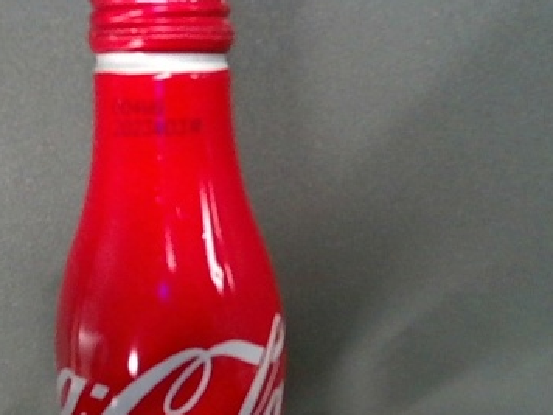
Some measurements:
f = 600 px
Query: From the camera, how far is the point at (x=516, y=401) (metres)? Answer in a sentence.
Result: Relative to the camera, the point at (x=516, y=401) sits at a depth of 0.172 m.
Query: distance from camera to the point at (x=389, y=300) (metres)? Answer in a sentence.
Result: In this image, the depth of the point at (x=389, y=300) is roughly 0.161 m.
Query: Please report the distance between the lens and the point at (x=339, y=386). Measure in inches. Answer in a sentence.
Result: The estimated depth of the point at (x=339, y=386) from the camera is 6.5 in.
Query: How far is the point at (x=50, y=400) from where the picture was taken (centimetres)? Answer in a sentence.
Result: The point at (x=50, y=400) lies at roughly 15.8 cm from the camera.
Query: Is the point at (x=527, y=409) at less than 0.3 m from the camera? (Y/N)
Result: Y
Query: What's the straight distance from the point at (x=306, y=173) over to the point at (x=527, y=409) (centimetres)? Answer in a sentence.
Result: As the crow flies, the point at (x=306, y=173) to the point at (x=527, y=409) is 9.2 cm.
